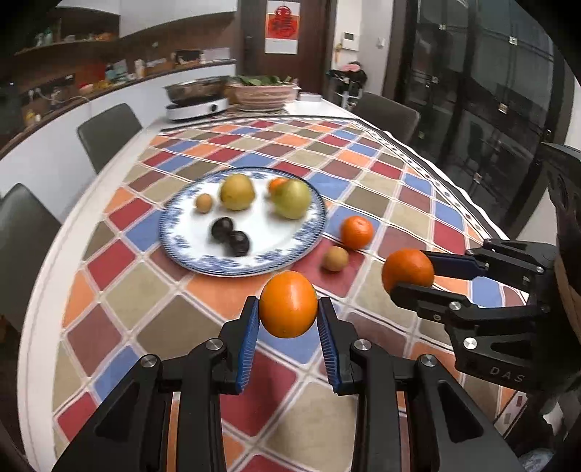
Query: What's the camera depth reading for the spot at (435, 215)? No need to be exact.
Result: 33 cm.
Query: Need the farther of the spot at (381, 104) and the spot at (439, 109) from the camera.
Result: The spot at (439, 109).
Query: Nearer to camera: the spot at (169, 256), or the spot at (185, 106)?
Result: The spot at (169, 256).
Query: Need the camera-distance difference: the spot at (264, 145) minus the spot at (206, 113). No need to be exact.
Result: -18 cm.
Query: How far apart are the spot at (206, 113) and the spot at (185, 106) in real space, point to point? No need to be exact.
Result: 8 cm.
